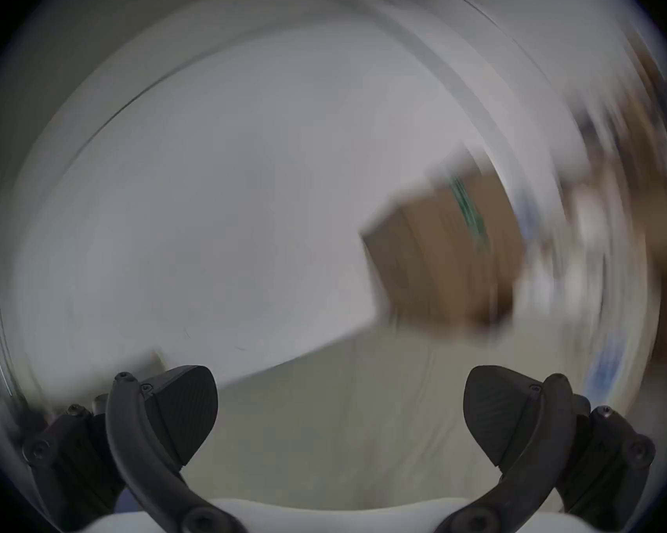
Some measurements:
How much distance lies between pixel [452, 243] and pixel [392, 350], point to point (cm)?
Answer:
48.6 centimetres
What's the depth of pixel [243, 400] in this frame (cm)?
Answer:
77.6 centimetres
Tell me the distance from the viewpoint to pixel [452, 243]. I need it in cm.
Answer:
70.8 centimetres
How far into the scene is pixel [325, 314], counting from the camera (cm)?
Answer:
127.0 centimetres
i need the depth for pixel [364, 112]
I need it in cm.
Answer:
134.8 centimetres
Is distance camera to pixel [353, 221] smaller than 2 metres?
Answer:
yes
